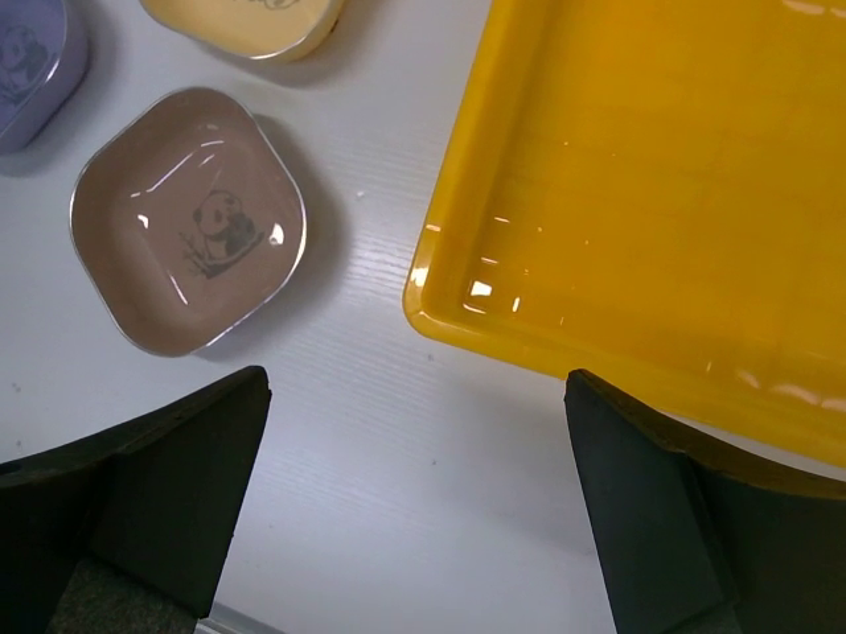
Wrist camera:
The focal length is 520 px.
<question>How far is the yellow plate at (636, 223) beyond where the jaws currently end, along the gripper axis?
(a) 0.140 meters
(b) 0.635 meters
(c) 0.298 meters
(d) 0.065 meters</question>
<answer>(a)</answer>
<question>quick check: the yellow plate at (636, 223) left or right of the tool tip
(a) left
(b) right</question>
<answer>(b)</answer>
